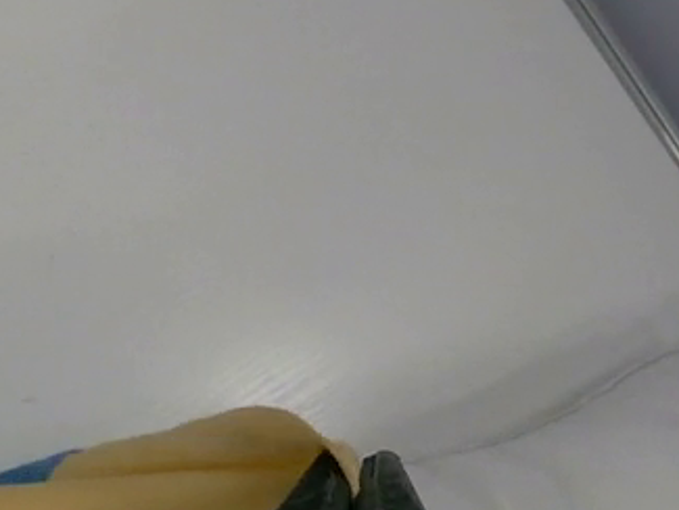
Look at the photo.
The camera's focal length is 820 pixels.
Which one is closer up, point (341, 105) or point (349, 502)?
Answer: point (349, 502)
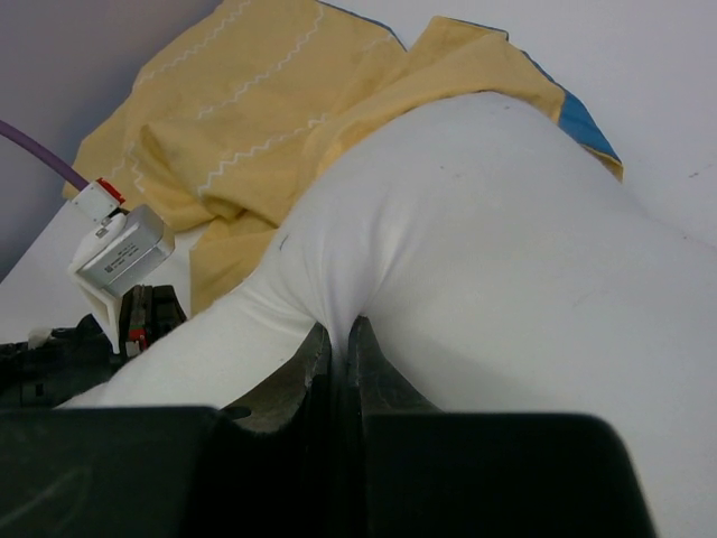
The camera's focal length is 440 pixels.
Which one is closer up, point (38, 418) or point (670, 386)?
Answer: point (38, 418)
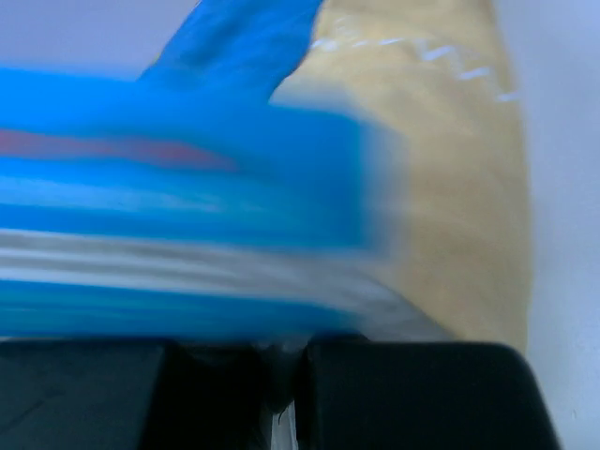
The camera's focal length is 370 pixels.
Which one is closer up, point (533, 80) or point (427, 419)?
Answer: point (427, 419)
